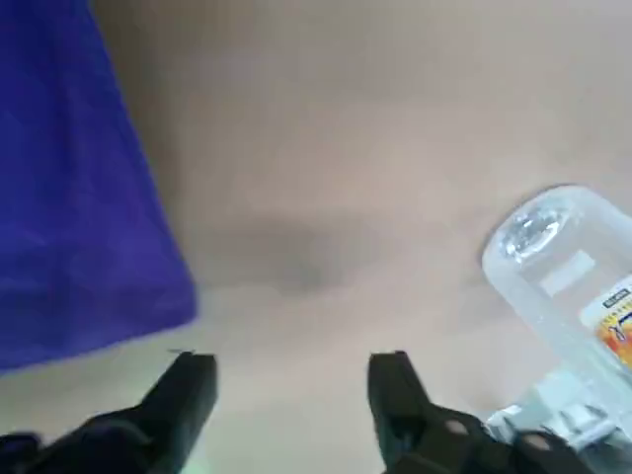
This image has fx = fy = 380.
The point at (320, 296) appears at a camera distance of 9.2 inches.
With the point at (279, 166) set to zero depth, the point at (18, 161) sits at -1.5 inches.
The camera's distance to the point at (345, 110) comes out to 6.0 inches.
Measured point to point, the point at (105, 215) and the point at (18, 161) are 1.3 inches apart.
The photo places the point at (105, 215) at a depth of 5.8 inches.
